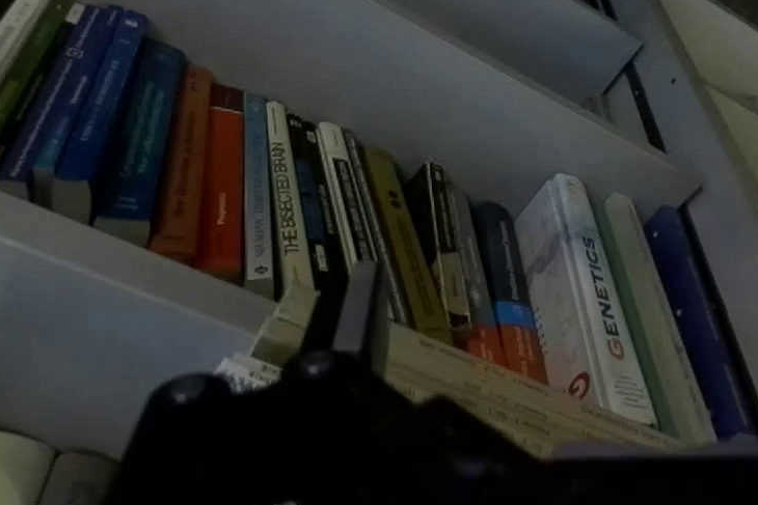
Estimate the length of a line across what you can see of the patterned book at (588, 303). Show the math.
Physical size ~ 7.8 cm
Endpoints: (536, 320), (617, 295)
Size in the image = sqrt((617 - 536)**2 + (320 - 295)**2) = 85 px
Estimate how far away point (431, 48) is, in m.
0.65
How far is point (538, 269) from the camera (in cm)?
67.7
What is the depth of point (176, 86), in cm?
62.2
